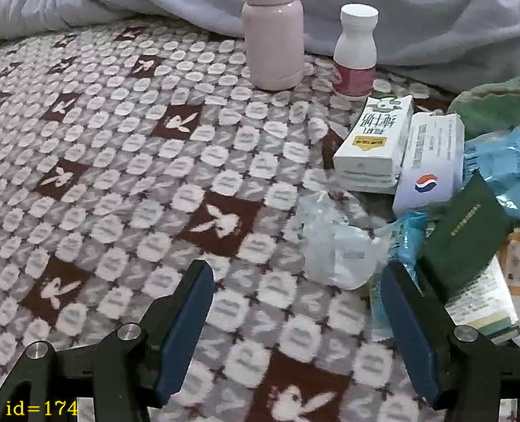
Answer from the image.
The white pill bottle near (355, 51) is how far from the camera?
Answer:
31.2 centimetres, roughly.
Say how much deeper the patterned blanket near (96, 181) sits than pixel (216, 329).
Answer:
Estimated 10.1 centimetres.
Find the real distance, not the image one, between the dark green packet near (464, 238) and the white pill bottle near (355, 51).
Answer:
Close to 23.6 centimetres.
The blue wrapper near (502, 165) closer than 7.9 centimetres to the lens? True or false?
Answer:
false
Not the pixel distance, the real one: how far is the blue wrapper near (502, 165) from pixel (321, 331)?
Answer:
Estimated: 17.6 centimetres.
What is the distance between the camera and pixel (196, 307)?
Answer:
Looks like 10.2 centimetres.
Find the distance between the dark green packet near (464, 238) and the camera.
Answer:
The dark green packet near (464, 238) sits about 16.6 centimetres away.
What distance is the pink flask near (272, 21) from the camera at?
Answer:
The depth is 30.7 centimetres.
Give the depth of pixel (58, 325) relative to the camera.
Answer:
It's about 20.1 centimetres away.
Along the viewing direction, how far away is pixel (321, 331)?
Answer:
About 19.7 centimetres.
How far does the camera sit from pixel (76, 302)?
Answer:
It's 21.4 centimetres away.
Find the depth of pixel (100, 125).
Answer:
I'd say 36.1 centimetres.
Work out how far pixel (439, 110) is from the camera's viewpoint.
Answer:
Approximately 33.0 centimetres.
